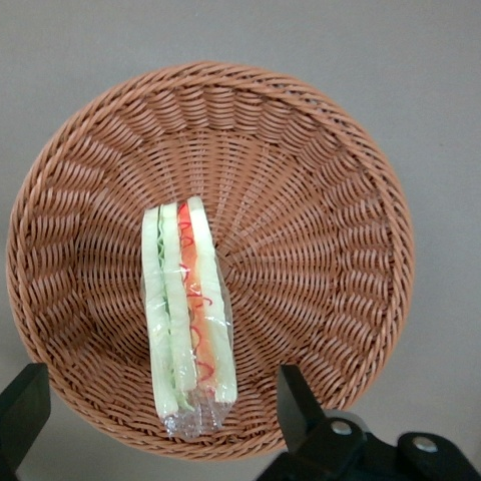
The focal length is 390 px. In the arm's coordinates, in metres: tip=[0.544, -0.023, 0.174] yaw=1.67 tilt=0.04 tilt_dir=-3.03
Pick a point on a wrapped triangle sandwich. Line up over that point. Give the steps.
Wrapped triangle sandwich: at (187, 316)
Going straight down, the gripper lands at: (174, 314)
Error right in the image ≈ 0.008 m
Error up in the image ≈ -0.002 m
Image right, in the arm's axes = (cos(yaw), sin(yaw)) = (cos(1.67), sin(1.67)) = (-0.099, 0.995)
Image up, in the arm's axes = (-sin(yaw), cos(yaw)) = (-0.995, -0.099)
Move = error right · image right + error up · image up = 0.008 · (-0.099, 0.995) + (-0.002) · (-0.995, -0.099) = (0.001, 0.008) m
Target = tip + move = (0.544, -0.023) + (0.001, 0.008) = (0.545, -0.015) m
Length of the move = √(0.001² + 0.008²) = 0.008 m
Already lined up (within 0.02 m)? 0.008 < 0.02, so yes
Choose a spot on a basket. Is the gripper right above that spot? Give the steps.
Basket: at (323, 210)
Going straight down, the gripper lands at: (174, 314)
Error right in the image ≈ 0.116 m
Error up in the image ≈ 0.060 m
Image right, in the arm's axes = (cos(yaw), sin(yaw)) = (cos(1.67), sin(1.67)) = (-0.099, 0.995)
Image up, in the arm's axes = (-sin(yaw), cos(yaw)) = (-0.995, -0.099)
Move = error right · image right + error up · image up = 0.116 · (-0.099, 0.995) + 0.060 · (-0.995, -0.099) = (-0.071, 0.109) m
Target = tip + move = (0.544, -0.023) + (-0.071, 0.109) = (0.473, 0.086) m
Length of the move = √((-0.071)² + 0.109²) = 0.130 m
Lined up (within 0.02 m)? 0.130 ≥ 0.02, so no
